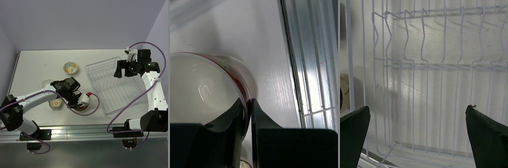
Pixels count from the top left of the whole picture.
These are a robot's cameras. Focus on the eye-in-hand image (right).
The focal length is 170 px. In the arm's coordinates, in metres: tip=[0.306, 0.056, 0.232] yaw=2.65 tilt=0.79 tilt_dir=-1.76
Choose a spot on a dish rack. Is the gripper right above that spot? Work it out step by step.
Dish rack: pixel (453, 67)
Spot straight below the gripper: (452, 85)
Error right in the image ≈ 0.003 m
Error up in the image ≈ 0.038 m
Image right, in the arm's axes = (cos(yaw), sin(yaw)) = (cos(2.65), sin(2.65)) = (-0.882, 0.472)
Image up, in the arm's axes = (-sin(yaw), cos(yaw)) = (-0.472, -0.882)
Move = error right × image right + error up × image up = 0.003 × (-0.882, 0.472) + 0.038 × (-0.472, -0.882) = (-0.021, -0.032) m
New position = tip + move = (0.306, 0.056) + (-0.021, -0.032) = (0.285, 0.024) m
Length of the move = √((-0.021)² + (-0.032)²) = 0.038 m
Lined up (within 0.02 m)? 0.038 ≥ 0.02, so no
